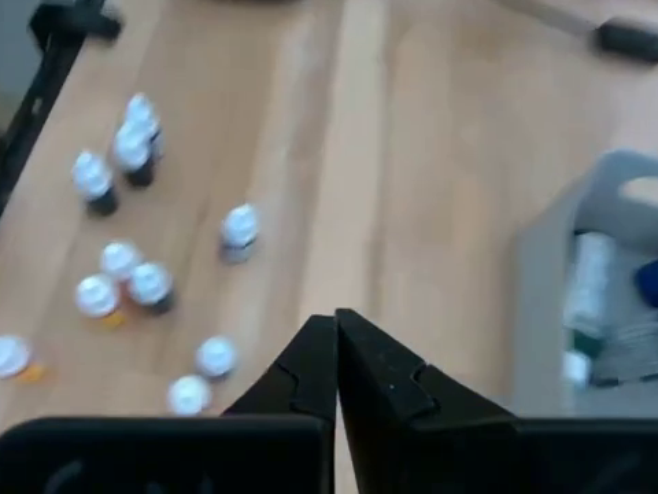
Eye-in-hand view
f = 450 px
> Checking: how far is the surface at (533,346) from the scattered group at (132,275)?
224 millimeters.
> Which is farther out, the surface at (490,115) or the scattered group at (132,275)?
The surface at (490,115).
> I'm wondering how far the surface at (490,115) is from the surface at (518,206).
81 millimeters.
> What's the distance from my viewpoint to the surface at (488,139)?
353 millimeters.
